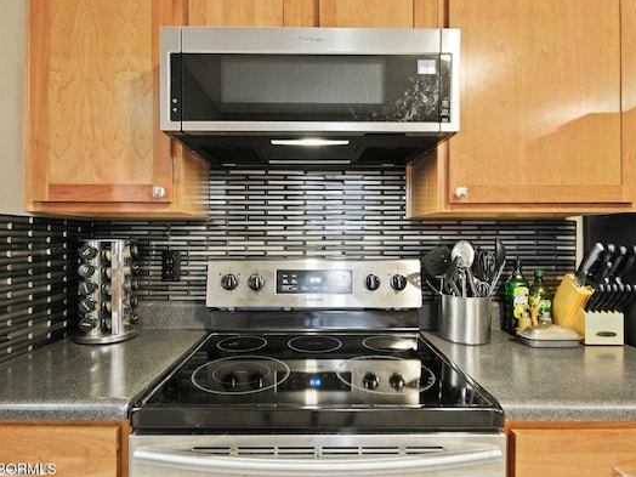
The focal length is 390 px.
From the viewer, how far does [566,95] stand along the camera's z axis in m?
1.20

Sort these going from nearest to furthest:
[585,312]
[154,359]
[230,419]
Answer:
[230,419] → [154,359] → [585,312]

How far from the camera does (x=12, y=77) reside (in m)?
1.12

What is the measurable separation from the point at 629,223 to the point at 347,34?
1148 millimetres

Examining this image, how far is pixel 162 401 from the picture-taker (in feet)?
2.88

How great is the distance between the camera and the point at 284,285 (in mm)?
1444

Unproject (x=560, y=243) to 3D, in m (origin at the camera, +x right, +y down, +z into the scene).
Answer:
(0.95, 0.02, 1.56)

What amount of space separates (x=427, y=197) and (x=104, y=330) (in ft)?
3.84

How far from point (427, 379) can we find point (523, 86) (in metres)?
0.91

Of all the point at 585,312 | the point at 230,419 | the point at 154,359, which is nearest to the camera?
the point at 230,419

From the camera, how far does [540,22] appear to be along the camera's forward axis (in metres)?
1.20

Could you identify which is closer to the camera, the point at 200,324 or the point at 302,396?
the point at 302,396

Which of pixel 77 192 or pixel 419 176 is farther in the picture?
pixel 419 176

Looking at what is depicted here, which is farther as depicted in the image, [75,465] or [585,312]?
[585,312]

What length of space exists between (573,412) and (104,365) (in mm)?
1175

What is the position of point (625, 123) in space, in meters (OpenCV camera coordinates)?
(0.93, -0.35, 1.21)

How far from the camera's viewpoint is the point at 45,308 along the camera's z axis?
4.15 ft

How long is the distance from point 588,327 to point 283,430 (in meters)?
1.09

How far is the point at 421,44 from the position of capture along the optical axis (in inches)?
42.0

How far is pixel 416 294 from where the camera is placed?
1448 millimetres

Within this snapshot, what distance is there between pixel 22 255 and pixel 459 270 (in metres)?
1.40

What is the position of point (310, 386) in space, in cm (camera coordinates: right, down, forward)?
(-2, 37, 98)

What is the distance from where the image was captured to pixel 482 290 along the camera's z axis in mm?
1354
